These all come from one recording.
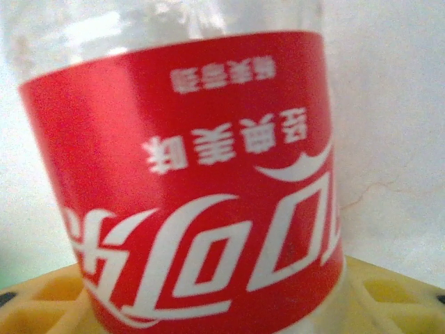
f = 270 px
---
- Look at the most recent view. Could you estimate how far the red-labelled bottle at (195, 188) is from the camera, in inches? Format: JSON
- {"result_in": 1.5}
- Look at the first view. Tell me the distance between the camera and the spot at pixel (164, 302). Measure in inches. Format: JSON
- {"result_in": 1.7}
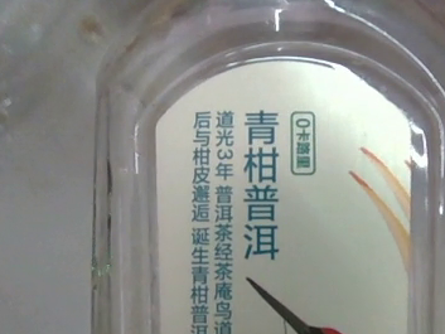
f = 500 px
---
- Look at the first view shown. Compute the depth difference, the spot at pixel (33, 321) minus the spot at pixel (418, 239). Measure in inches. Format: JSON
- {"result_in": -1.5}
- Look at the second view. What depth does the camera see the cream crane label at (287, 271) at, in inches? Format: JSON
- {"result_in": 2.3}
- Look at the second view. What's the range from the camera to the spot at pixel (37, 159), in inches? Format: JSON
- {"result_in": 11.0}
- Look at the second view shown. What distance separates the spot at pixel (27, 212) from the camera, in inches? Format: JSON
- {"result_in": 10.7}
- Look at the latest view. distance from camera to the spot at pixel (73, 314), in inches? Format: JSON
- {"result_in": 9.7}
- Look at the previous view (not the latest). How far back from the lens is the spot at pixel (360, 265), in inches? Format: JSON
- {"result_in": 3.1}
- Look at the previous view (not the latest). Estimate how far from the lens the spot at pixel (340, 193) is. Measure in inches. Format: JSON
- {"result_in": 3.8}
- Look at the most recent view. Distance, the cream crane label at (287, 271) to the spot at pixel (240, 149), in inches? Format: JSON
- {"result_in": 0.6}
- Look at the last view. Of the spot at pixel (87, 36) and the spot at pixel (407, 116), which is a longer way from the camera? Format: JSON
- {"result": "spot at pixel (87, 36)"}
